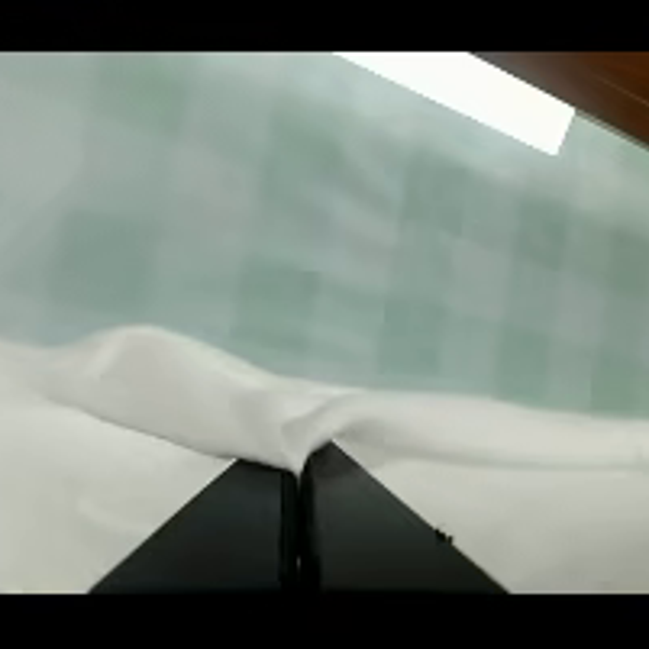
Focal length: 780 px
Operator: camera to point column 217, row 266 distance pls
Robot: 32.6 cm.
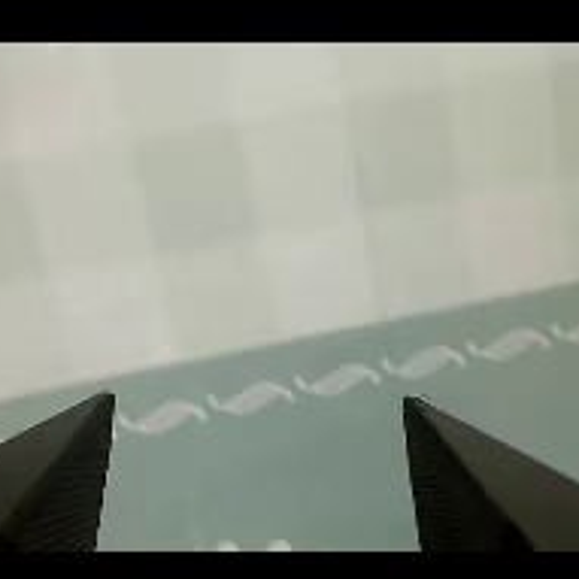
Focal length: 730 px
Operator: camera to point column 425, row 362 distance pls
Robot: 29.3 cm.
